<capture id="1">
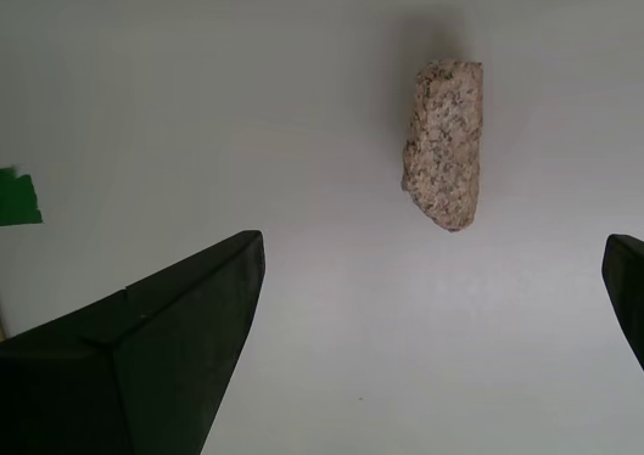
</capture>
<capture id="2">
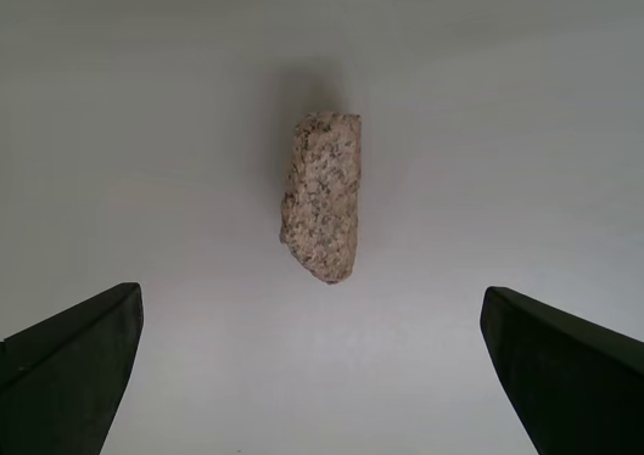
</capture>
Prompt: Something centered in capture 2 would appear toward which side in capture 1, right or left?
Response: Right

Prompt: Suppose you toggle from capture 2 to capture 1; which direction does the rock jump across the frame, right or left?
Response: Right

